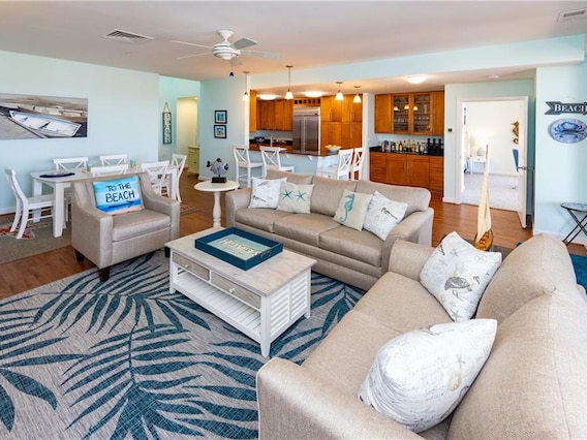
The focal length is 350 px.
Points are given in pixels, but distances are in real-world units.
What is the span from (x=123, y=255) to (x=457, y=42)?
4.75 m

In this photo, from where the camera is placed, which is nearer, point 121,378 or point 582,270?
point 121,378

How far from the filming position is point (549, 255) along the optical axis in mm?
1689

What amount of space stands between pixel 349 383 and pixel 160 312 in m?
1.91

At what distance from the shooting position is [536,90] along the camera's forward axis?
468 cm

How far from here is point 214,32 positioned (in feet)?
13.7

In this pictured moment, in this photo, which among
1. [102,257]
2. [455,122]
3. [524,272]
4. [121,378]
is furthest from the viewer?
[455,122]

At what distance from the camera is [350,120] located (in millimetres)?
8840

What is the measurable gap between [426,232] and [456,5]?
2.11 m

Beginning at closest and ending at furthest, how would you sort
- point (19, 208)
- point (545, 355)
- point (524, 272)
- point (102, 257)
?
point (545, 355)
point (524, 272)
point (102, 257)
point (19, 208)

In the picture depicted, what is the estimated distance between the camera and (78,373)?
2.11 m

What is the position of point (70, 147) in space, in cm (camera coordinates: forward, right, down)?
(625, -400, -131)

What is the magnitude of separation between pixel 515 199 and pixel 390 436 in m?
7.59

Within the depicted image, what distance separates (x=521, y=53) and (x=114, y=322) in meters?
5.47

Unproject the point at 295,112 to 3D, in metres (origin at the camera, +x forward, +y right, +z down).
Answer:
(9.92, 0.04, -3.04)

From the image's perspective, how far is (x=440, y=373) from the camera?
107 cm

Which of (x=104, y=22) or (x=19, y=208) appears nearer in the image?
(x=104, y=22)

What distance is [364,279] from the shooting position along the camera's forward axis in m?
3.06

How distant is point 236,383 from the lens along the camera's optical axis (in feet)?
6.77

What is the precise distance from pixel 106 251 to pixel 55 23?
2703 millimetres

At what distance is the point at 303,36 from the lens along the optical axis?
4.29 meters

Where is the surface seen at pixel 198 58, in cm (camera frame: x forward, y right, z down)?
(564, -152, -260)

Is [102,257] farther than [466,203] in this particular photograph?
No
